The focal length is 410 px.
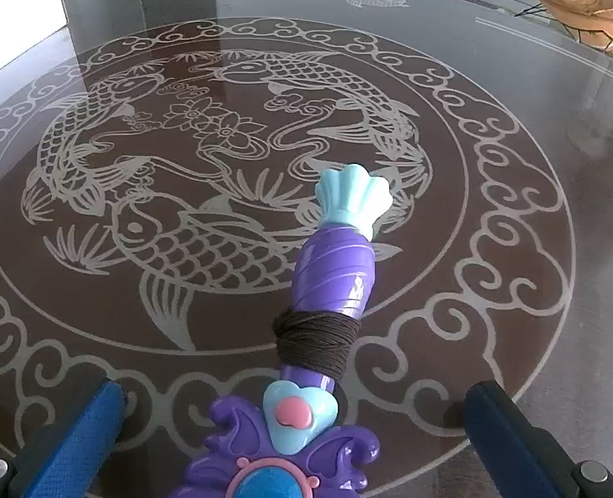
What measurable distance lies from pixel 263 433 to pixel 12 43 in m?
0.365

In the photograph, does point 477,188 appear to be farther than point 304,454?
Yes

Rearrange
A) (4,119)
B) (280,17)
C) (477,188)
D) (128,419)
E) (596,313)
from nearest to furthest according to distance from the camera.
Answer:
(128,419) → (596,313) → (477,188) → (4,119) → (280,17)

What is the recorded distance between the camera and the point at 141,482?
3.30 inches

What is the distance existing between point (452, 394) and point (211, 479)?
67 millimetres

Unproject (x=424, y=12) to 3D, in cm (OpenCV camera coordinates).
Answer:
(10.3, -20.5, 29.9)

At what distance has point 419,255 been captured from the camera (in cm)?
13.2

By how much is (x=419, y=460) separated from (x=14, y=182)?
0.642 feet

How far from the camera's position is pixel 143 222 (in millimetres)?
137

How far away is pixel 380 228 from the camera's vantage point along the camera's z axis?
138 millimetres

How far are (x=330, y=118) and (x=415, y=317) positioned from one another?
104 millimetres

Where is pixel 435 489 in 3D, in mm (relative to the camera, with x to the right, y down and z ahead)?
(33, 60, 85)

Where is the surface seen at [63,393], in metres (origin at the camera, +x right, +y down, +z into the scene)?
(-0.070, 0.041, 0.096)

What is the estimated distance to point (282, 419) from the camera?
3.04 inches

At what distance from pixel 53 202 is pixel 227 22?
0.638 feet

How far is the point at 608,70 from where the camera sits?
283 mm

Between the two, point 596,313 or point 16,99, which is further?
point 16,99

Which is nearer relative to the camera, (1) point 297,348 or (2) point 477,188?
(1) point 297,348

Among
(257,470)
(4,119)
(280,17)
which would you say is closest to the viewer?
(257,470)

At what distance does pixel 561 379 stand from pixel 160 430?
4.64 inches

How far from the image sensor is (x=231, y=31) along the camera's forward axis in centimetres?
25.0

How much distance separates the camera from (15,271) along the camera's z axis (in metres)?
0.122

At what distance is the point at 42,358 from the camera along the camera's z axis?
10.2 centimetres
